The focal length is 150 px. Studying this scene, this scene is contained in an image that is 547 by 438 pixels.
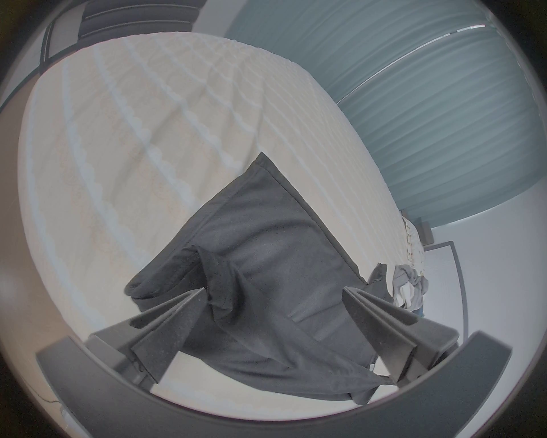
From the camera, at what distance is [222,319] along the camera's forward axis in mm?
127

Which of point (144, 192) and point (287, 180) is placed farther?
point (287, 180)

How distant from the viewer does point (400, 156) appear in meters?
1.080

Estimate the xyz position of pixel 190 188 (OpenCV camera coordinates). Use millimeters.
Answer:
(-93, -34, 152)

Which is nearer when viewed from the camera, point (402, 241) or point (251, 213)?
point (251, 213)

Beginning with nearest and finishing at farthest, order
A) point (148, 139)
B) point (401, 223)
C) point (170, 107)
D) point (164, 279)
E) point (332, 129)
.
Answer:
point (164, 279), point (148, 139), point (170, 107), point (332, 129), point (401, 223)

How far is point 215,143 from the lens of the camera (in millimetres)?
185

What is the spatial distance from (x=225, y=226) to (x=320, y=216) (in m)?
0.189

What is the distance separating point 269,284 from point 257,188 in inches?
4.92

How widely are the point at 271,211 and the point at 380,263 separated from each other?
438 mm

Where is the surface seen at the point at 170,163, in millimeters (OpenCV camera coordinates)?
(-118, -64, 143)

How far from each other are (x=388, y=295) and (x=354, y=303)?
487 mm

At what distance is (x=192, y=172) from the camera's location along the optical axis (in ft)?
0.514

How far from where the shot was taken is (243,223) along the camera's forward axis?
173 millimetres

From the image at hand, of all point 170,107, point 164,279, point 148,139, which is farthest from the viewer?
point 170,107

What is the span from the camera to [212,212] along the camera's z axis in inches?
6.10

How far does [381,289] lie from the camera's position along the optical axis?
14.70 inches

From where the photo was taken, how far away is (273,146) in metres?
0.258

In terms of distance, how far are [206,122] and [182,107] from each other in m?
0.046

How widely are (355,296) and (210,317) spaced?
129 mm

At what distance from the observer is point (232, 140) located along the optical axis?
20.4cm

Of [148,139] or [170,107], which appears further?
[170,107]

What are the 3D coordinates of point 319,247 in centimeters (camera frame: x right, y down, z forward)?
(7.9, 4.8, 24.3)
